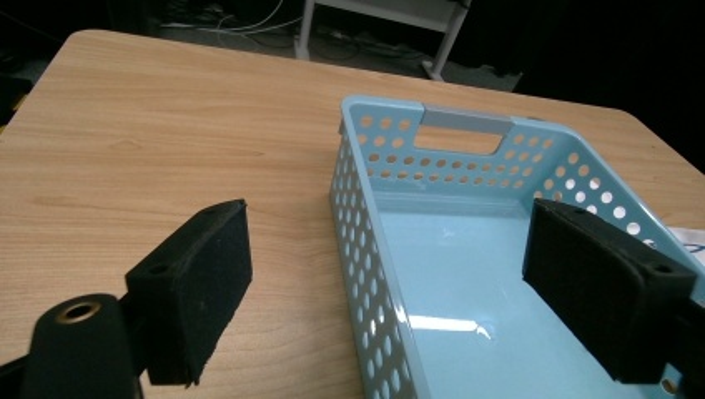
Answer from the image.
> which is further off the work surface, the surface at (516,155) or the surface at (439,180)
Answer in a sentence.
The surface at (516,155) is higher.
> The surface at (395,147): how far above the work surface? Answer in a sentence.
It's 2.0 inches up.
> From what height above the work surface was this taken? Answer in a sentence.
It's 8.3 inches up.
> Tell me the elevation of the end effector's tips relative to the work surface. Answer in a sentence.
The drop is 5.0 inches.
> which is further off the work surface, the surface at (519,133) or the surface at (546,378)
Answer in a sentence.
It's the surface at (519,133).
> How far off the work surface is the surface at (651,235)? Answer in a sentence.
Its height is 3.0 inches.
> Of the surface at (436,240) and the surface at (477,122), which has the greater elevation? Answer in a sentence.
It's the surface at (477,122).
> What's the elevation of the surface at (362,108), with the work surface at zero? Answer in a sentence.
It's 3.1 inches up.
